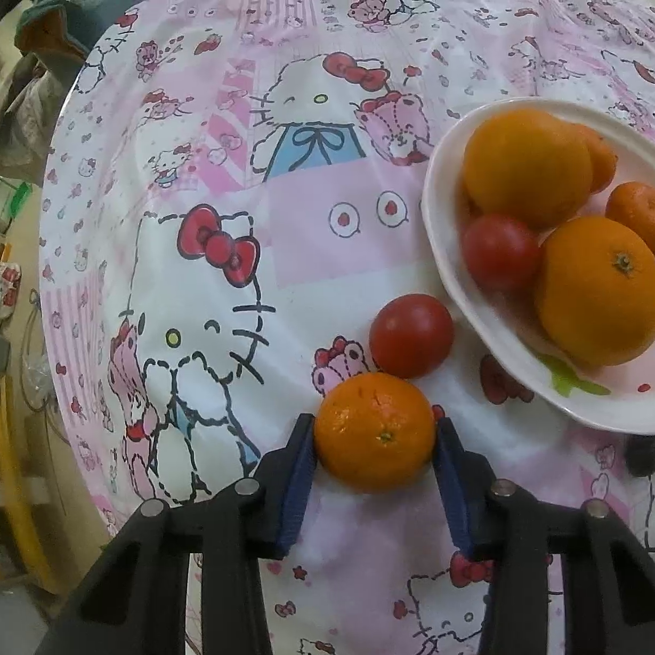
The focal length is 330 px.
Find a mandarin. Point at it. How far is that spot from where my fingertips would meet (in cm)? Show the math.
Where the fingertips would meet: at (372, 427), depth ≈ 13.1 cm
Mandarin: at (374, 430), depth ≈ 9.8 cm
Ahead = object depth − fingertip depth = 9.8 − 13.1 = -3.3 cm
Right of the fingertips ≈ 0.1 cm
Down from the fingertips ≈ -0.8 cm
Straight-line distance = √(ahead² + right² + down²) = √((-3.3)² + 0.1² + (-0.8)²) = 3.4 cm
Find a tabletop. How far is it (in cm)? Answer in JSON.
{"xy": [308, 224], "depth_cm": 14.0}
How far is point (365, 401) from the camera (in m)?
0.103
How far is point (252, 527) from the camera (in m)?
0.065
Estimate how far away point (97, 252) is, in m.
0.153
